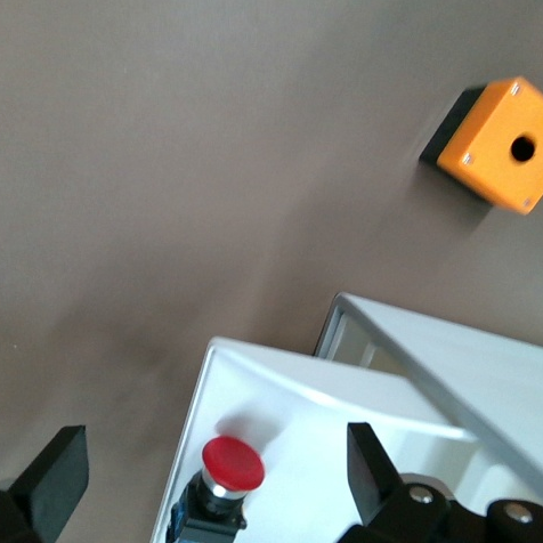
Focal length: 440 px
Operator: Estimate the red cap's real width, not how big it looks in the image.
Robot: 4 cm
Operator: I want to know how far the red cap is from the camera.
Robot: 25 cm
